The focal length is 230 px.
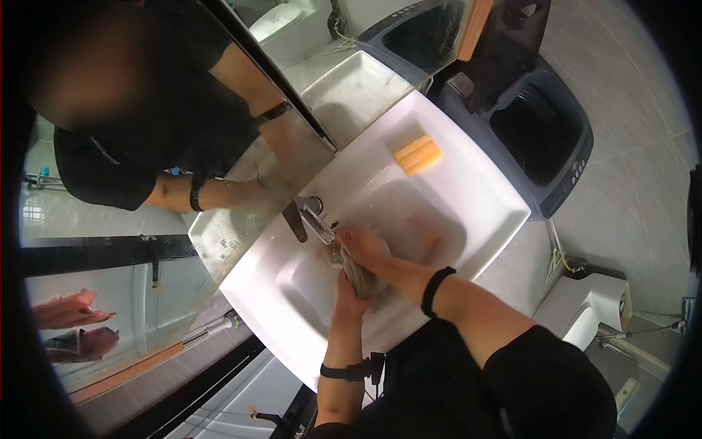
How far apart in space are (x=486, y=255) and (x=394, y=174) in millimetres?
323

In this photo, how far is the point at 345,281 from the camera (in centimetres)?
46.3

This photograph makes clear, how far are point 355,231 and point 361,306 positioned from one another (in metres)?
0.165

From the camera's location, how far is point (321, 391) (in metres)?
0.333

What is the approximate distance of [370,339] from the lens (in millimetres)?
537

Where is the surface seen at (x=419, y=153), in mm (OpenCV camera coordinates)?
(137, -163, 520)

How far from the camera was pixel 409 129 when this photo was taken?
1.766 feet

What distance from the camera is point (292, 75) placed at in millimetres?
1452

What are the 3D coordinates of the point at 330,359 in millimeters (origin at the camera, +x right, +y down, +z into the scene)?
(-64, 271, 374)

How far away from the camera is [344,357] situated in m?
0.373

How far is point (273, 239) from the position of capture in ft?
1.881

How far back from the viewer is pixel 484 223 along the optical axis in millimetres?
486

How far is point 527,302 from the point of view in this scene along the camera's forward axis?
1.207m

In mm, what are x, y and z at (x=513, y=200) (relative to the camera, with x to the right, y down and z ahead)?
(378, -51, 468)
